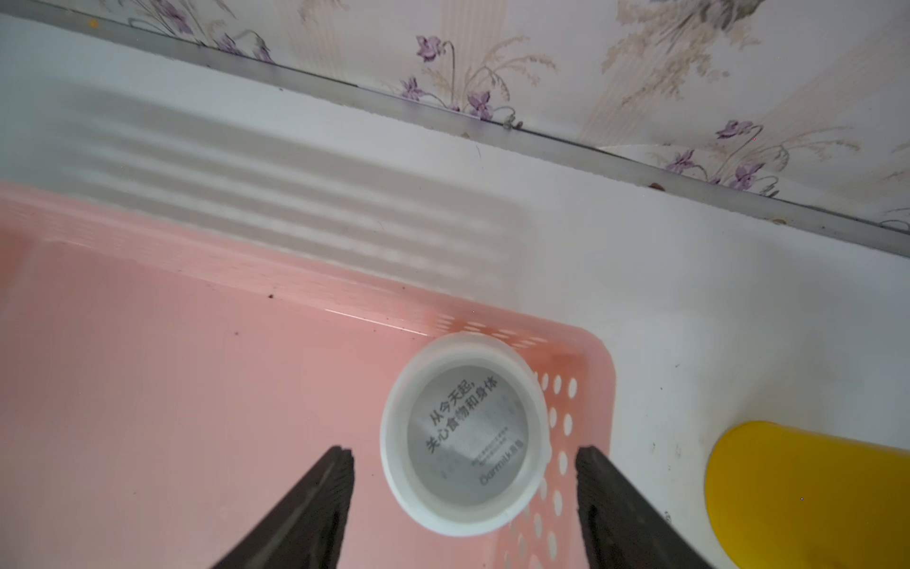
Prompt: With columns numbered from the left edge, is the column shift that would bring the yellow metal cup at pixel (807,496) to the centre negative or positive?
Response: negative

Prompt: Imagine arms parked at each side of the frame. Which arm, left or right, would need to stretch less to reach the yellow metal cup at pixel (807,496)?
Response: right

